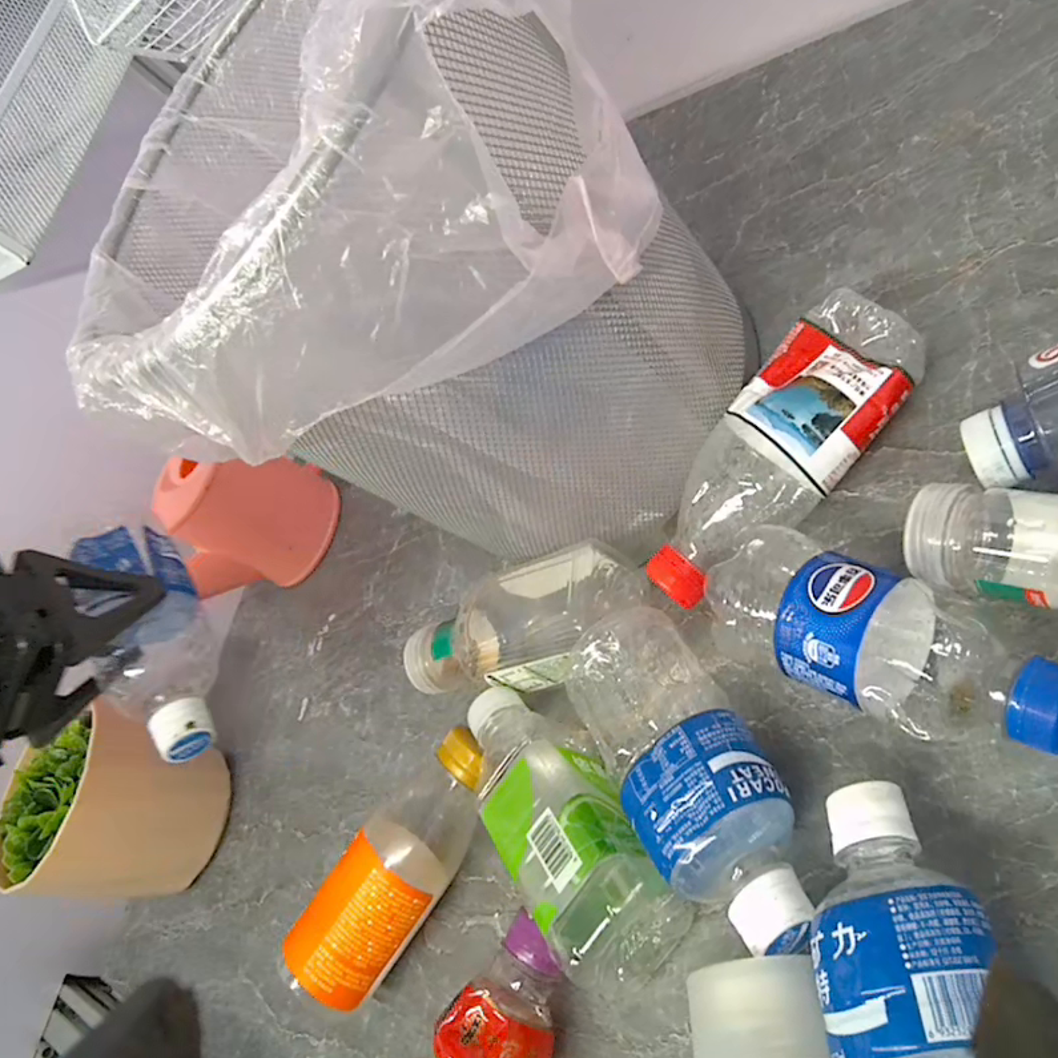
For grasp planning: is the width of the blue label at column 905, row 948 less than 4 centimeters? Return a boolean.
Answer:
false
Horizontal position check: is the blue label right or left of the beige plant pot at column 141, row 831 in the image?
Answer:
right
Look at the blue label. Is the beige plant pot at column 141, row 831 closer to the camera than that, or farther?
Answer:
farther
